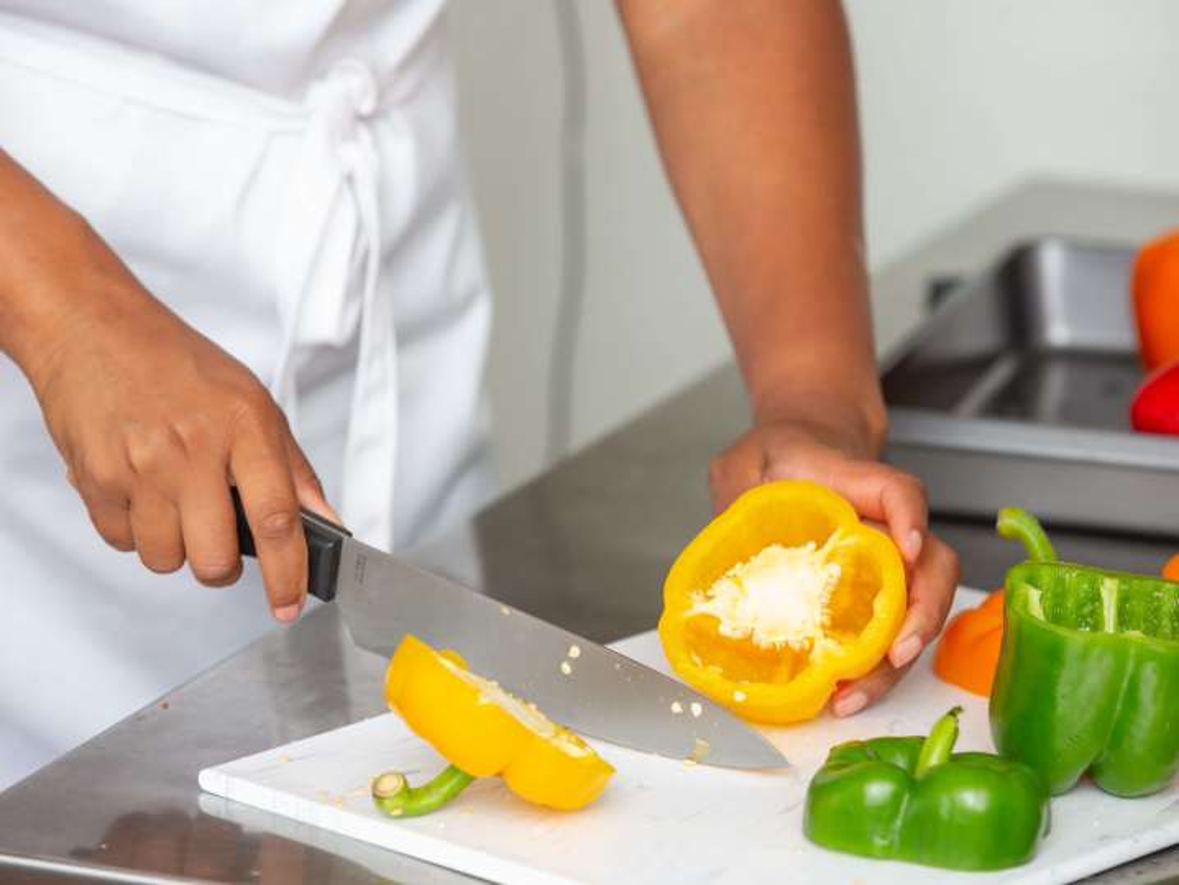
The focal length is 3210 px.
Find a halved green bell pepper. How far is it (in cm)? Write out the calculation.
Location: (926, 803)
Edges: (807, 792), (1046, 815)
Apparent span = √((1046 − 807)² + (815 − 792)²) = 240 px
Actual span ≈ 8.3 cm
Distance from the camera = focal length × actual span / apparent span = 3210 × 8.3 / 240 = 111.0 cm
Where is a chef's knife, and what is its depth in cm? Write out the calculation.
Location: (519, 652)
Edges: (238, 524), (780, 765)
Apparent span = √((780 − 238)² + (765 − 524)²) = 593 px
Actual span ≈ 22.5 cm
Distance from the camera = focal length × actual span / apparent span = 3210 × 22.5 / 593 = 121.8 cm
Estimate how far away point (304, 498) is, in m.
1.198
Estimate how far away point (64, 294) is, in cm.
118.5
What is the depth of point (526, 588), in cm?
139.1
